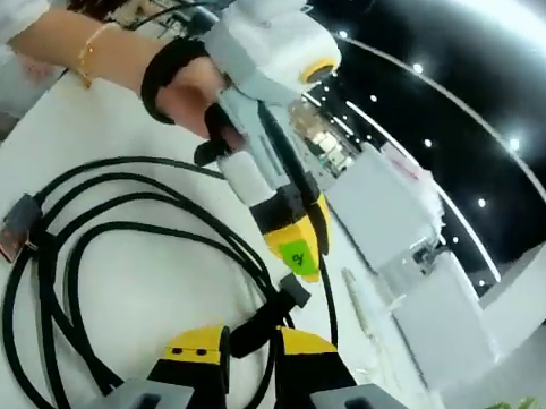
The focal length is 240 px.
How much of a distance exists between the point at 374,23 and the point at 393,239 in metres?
3.567

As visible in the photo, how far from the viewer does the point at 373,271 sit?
803mm

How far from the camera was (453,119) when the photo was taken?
2715 mm

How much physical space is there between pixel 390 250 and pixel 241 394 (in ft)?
2.399

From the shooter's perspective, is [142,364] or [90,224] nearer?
[142,364]

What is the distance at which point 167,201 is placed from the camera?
171mm

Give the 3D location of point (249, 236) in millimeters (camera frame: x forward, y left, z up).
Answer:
(242, 23, -32)

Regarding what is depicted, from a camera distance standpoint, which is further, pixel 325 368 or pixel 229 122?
pixel 229 122

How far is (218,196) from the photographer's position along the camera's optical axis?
0.249m

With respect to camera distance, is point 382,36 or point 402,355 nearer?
point 402,355

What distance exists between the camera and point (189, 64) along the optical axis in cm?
12.7

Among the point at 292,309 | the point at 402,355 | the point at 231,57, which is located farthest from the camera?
the point at 402,355

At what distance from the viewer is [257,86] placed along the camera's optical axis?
126mm

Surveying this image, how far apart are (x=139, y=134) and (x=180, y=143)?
6.6cm

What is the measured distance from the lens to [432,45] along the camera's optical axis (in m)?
1.988

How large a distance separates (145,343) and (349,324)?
280 mm

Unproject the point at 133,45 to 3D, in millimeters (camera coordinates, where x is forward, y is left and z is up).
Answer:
(137, 110, 130)

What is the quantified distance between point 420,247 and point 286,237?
0.762m

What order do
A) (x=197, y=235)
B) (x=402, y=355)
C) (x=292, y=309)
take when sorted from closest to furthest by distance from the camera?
(x=197, y=235) → (x=292, y=309) → (x=402, y=355)

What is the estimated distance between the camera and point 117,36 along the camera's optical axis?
0.137 m

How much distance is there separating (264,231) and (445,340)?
2.295 ft

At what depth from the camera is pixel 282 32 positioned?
0.370 feet

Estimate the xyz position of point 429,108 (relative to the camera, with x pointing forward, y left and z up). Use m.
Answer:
(3.114, -2.610, 1.602)
